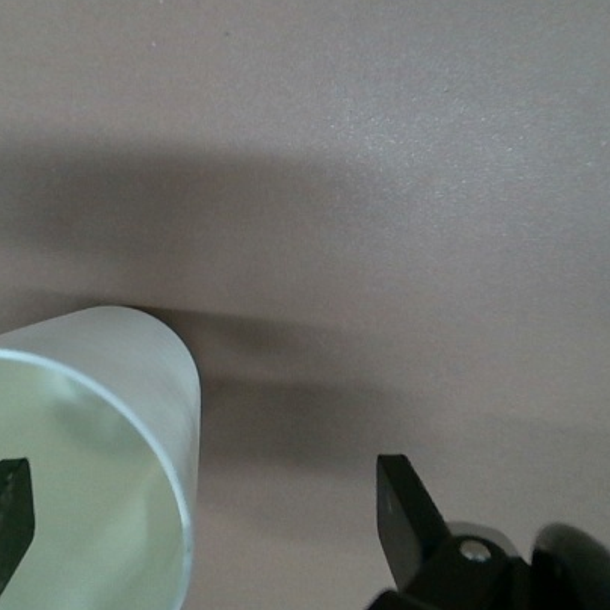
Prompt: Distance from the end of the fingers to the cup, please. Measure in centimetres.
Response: Around 4.9 cm, I'd say.

